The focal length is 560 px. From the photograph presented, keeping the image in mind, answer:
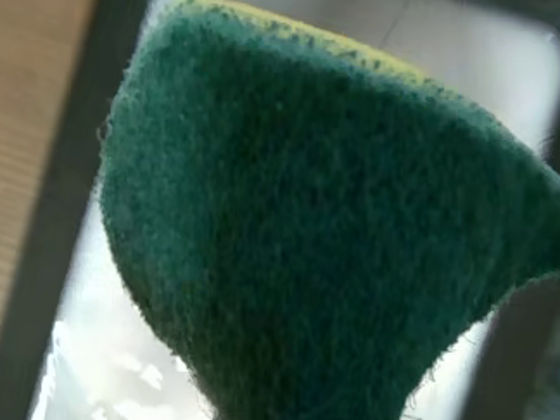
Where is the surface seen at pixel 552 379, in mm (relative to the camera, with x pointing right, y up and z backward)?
(116, -72, -234)

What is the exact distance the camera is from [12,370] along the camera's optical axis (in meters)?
0.207

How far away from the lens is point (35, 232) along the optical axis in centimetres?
19.8

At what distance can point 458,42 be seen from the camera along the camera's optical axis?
227 millimetres

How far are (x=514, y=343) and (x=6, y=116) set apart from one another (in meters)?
0.224

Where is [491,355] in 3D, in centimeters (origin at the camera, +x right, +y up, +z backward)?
(8.7, -6.0, -22.7)

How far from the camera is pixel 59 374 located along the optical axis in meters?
0.231

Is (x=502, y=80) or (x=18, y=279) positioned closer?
(x=18, y=279)

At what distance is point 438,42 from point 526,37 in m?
0.037

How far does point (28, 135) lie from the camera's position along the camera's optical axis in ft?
0.756

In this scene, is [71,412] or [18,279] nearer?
[18,279]

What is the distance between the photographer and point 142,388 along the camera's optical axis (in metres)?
0.232

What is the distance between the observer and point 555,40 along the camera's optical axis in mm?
226

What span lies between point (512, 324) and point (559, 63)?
0.109m

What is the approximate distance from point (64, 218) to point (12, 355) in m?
0.052

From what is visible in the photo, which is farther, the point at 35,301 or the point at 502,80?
the point at 502,80

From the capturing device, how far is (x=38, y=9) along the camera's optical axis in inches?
9.01
